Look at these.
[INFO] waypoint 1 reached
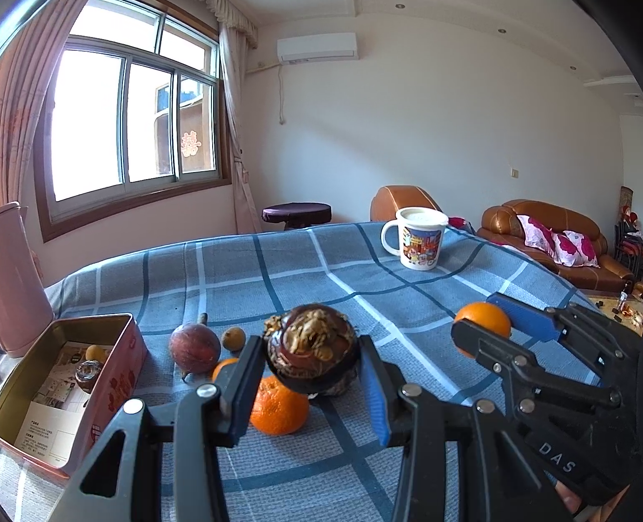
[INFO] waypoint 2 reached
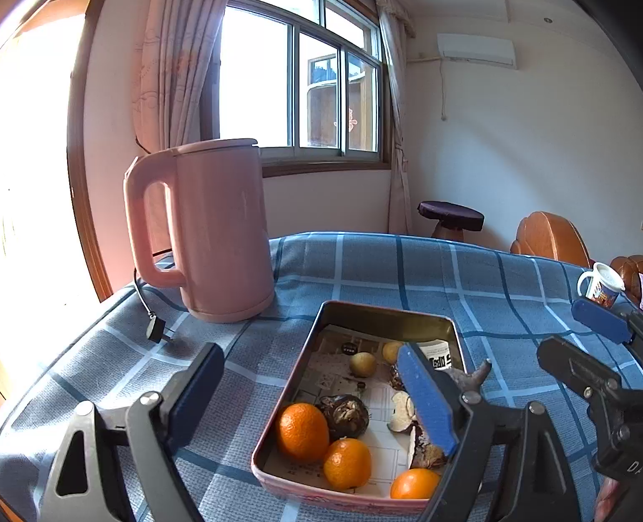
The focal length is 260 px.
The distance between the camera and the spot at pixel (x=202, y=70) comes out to 656 mm.
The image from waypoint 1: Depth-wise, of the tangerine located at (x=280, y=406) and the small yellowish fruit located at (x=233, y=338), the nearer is the tangerine.
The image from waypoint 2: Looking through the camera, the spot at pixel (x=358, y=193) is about 1920 mm away.
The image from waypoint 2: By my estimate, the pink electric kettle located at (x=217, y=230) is 276 mm from the camera.
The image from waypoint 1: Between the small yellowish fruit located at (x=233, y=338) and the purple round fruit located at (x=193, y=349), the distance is 54 mm.
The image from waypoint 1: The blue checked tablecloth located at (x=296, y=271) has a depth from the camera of 422 mm.
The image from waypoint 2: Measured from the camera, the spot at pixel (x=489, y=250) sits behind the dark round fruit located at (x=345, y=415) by 258 mm.
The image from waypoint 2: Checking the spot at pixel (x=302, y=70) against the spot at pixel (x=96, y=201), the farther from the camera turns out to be the spot at pixel (x=302, y=70).
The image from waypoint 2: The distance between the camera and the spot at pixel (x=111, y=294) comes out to 723 mm.
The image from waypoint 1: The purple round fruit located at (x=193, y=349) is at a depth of 191 mm.
